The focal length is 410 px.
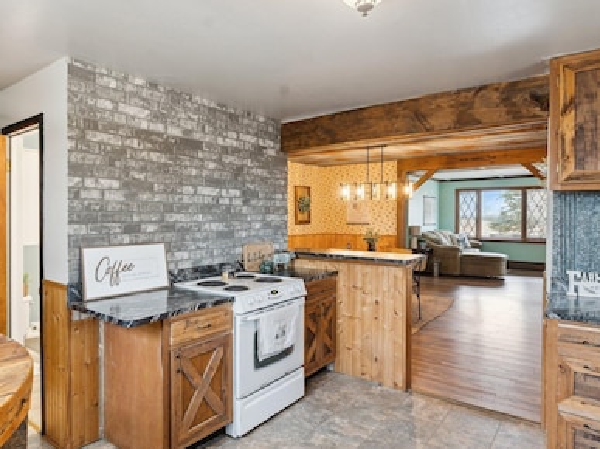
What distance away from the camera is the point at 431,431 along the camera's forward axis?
9.53 feet

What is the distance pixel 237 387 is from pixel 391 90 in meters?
2.49

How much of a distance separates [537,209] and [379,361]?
9.27m

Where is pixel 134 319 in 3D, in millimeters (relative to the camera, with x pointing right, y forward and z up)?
(-850, 1976, -485)

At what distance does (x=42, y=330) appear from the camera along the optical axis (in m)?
2.53

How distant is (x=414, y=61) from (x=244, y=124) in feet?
5.34

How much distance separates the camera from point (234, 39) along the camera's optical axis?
7.52ft

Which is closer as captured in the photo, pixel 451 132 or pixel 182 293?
pixel 182 293

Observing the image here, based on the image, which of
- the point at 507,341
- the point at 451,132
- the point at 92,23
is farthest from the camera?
the point at 507,341

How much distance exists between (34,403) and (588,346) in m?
3.69

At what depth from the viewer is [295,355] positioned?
3164mm

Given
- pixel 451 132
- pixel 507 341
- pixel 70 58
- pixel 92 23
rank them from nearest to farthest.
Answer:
1. pixel 92 23
2. pixel 70 58
3. pixel 451 132
4. pixel 507 341

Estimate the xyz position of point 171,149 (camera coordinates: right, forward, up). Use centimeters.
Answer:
(-100, 304, 58)

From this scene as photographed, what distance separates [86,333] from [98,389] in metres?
0.39

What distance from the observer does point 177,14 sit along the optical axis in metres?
1.97

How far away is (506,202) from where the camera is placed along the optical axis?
11.7 meters

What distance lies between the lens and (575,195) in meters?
3.05

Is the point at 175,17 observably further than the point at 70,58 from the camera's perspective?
No

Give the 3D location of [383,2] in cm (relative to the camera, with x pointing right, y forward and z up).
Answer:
(37, 201, 103)

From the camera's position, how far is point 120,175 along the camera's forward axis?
8.72 ft

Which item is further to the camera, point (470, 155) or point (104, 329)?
point (470, 155)

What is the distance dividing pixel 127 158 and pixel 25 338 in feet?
9.63

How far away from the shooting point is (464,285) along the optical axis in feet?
28.9
